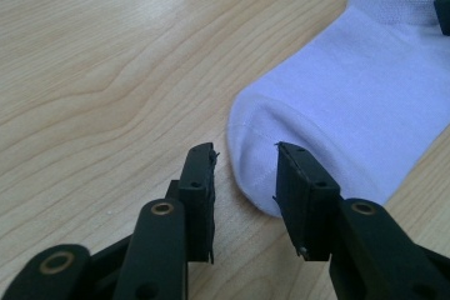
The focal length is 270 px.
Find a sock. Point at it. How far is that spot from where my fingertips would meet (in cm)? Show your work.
Where the fingertips would meet: at (240, 168), depth ≈ 11.4 cm
Sock: at (361, 98), depth ≈ 14.1 cm
Forward = object depth - fingertip depth = 14.1 - 11.4 = 2.7 cm
Right of the fingertips ≈ 6.6 cm
Down from the fingertips ≈ -3.5 cm
Total distance = √(forward² + right² + down²) = √(2.7² + 6.6² + (-3.5)²) = 7.9 cm
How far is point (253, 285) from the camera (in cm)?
10.3
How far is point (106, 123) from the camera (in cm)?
13.0
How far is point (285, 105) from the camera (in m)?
0.134
